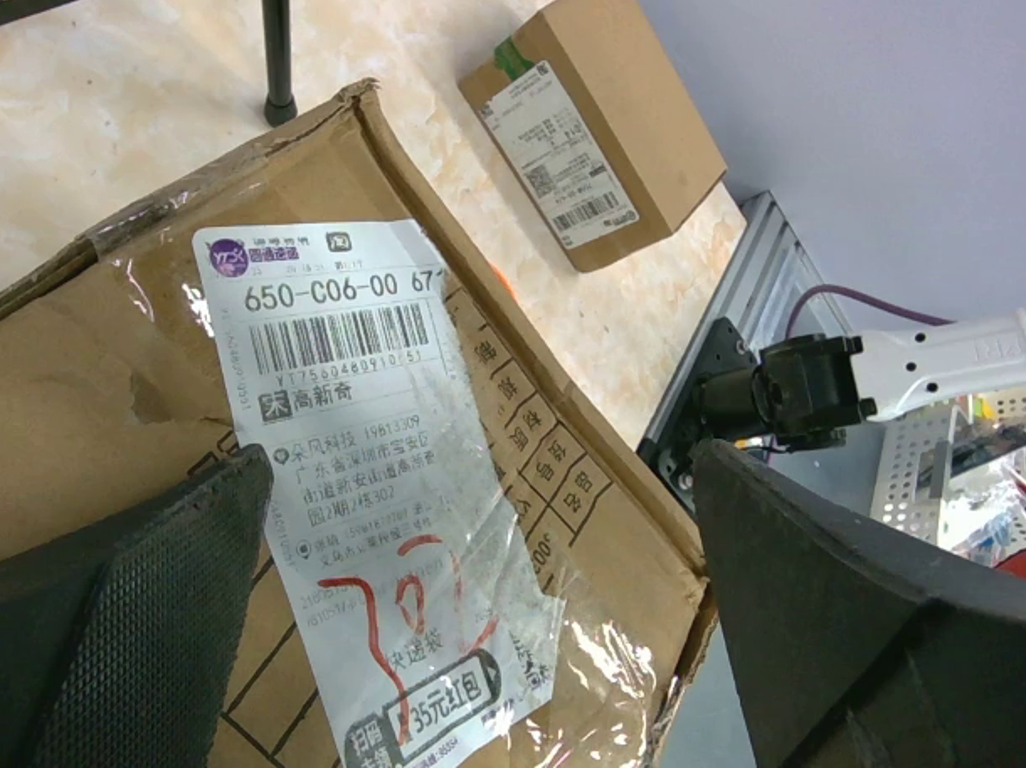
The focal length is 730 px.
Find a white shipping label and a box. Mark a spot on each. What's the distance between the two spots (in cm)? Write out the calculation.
White shipping label: at (532, 116), depth ≈ 52.6 cm
Box: at (577, 96), depth ≈ 49.6 cm
Offset in the image plane ≈ 2.9 cm
Depth offset = 52.6 − 49.6 = 3.0 cm
Total distance = √(offset in the image plane² + depth offset²) = √(2.9² + 3.0²) = 4.2 cm
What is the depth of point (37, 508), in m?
0.120
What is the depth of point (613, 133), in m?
0.499
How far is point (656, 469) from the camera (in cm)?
59.5
